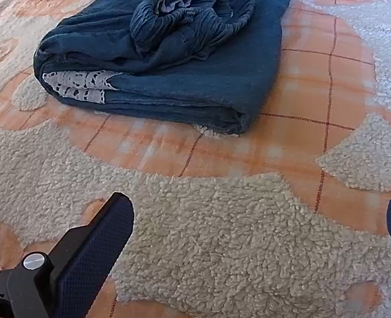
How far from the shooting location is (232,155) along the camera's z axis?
18.0 centimetres

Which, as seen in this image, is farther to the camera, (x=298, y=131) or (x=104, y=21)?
(x=104, y=21)

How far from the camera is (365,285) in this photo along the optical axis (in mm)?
119

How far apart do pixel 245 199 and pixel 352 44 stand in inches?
6.82

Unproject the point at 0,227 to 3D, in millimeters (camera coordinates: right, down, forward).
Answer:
(-138, 52, 185)

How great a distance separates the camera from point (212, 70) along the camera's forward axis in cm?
21.4

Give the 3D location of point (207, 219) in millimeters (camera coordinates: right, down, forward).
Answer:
(6, 31, 159)

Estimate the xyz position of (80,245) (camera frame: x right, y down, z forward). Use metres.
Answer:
(-0.034, 0.026, 0.086)

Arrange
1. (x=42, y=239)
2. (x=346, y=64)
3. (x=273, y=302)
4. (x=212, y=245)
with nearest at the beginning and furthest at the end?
1. (x=273, y=302)
2. (x=212, y=245)
3. (x=42, y=239)
4. (x=346, y=64)

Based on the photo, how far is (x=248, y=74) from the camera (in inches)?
8.13

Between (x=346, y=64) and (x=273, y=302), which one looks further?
(x=346, y=64)

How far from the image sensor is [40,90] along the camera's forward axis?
260 mm

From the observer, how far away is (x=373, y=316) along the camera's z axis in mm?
111

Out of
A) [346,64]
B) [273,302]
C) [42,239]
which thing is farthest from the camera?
[346,64]

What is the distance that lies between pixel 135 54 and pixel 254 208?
0.450ft

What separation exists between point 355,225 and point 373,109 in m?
0.087

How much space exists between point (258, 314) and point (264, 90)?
0.135 m

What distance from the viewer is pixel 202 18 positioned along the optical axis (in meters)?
0.211

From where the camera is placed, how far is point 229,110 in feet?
0.606

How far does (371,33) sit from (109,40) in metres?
0.228

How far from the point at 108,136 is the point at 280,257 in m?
0.137

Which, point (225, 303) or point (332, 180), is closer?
point (225, 303)

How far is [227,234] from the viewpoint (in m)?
0.151
